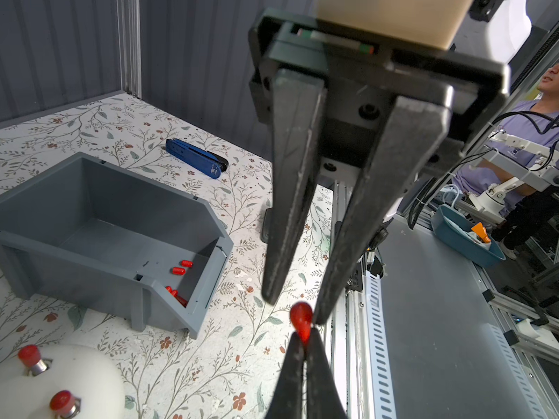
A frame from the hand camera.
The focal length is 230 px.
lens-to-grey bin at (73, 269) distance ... 0.282 metres
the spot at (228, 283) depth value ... 0.433 metres
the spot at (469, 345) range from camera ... 0.502 metres
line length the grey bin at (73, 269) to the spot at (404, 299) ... 0.602 metres
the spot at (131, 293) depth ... 0.287 metres
